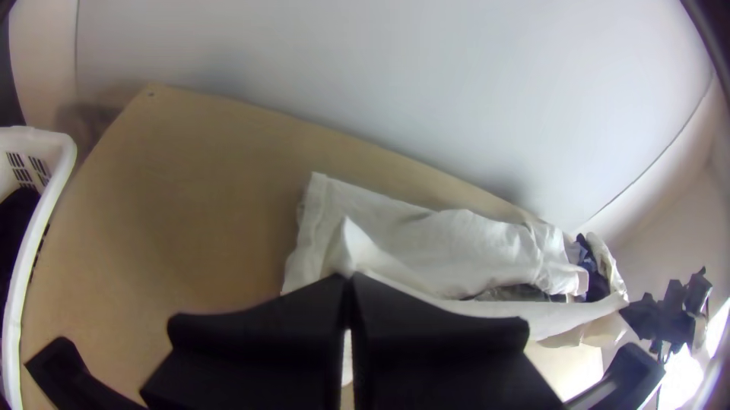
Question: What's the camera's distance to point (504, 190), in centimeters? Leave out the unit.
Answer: 68.1

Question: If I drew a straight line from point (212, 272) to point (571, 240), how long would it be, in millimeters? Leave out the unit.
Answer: 986

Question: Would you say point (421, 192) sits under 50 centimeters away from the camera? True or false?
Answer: True.

